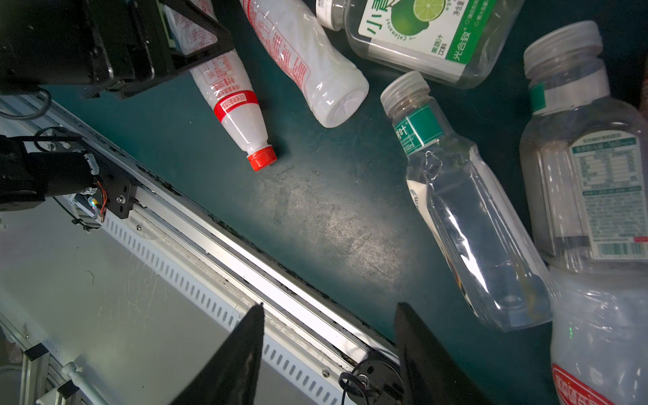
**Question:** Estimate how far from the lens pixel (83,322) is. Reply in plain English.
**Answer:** Along the camera's viewing axis, pixel (83,322) is 46.0 centimetres out.

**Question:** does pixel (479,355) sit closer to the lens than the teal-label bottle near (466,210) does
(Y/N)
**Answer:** N

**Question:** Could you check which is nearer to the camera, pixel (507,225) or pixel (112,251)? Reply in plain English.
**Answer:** From the camera's viewpoint, the closer of pixel (507,225) and pixel (112,251) is pixel (507,225).

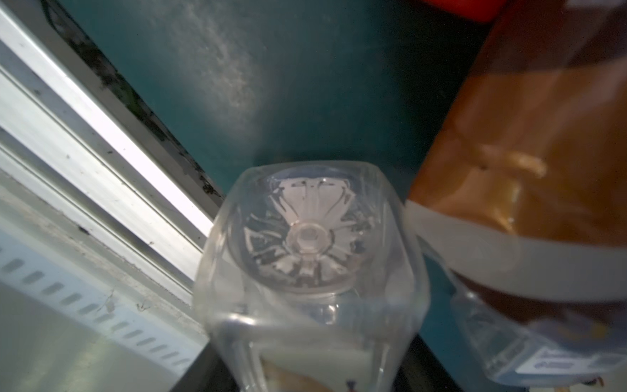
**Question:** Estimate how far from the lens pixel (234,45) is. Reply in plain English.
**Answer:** Along the camera's viewing axis, pixel (234,45) is 7.8 centimetres out.

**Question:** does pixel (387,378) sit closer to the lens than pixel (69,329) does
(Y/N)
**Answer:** Y

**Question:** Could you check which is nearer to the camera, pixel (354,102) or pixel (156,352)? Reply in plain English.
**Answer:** From the camera's viewpoint, the closer of pixel (354,102) and pixel (156,352) is pixel (354,102).

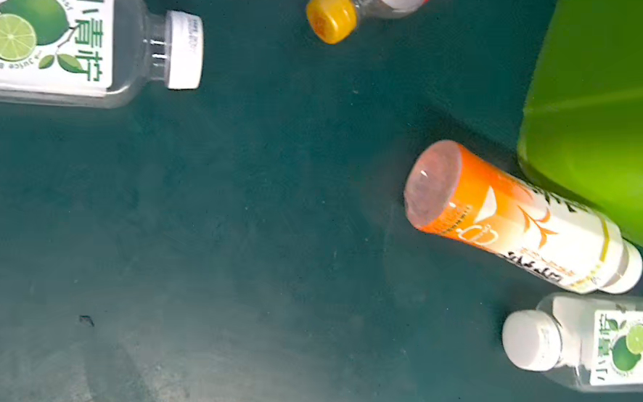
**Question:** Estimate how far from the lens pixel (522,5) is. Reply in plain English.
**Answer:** Along the camera's viewing axis, pixel (522,5) is 39.0 centimetres out.

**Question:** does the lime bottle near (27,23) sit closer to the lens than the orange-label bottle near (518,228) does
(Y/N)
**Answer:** Y

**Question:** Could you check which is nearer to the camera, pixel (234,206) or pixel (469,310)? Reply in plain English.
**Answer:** From the camera's viewpoint, the closer of pixel (234,206) and pixel (469,310) is pixel (234,206).

